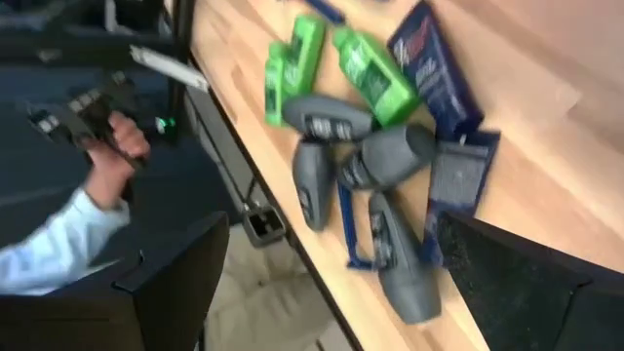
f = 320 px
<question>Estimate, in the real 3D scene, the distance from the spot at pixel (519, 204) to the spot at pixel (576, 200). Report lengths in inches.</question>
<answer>1.2 in</answer>
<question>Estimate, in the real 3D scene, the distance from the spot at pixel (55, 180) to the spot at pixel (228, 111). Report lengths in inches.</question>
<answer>56.5 in</answer>
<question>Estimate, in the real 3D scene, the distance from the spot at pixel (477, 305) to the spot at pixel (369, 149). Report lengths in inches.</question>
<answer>6.7 in</answer>
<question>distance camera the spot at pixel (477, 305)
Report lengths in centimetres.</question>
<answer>The depth is 8.7 cm.</answer>
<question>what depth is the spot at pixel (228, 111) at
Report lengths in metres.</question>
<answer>Maybe 0.524 m.</answer>
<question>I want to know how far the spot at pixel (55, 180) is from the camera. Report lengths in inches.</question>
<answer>Looks like 58.2 in.</answer>
